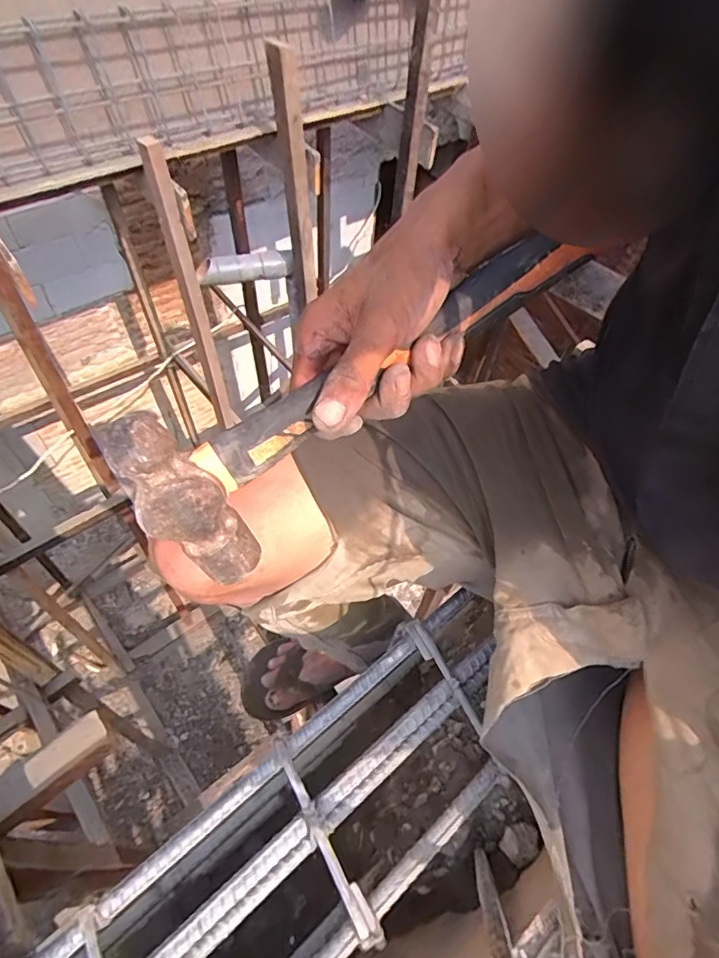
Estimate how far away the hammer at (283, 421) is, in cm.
30.2
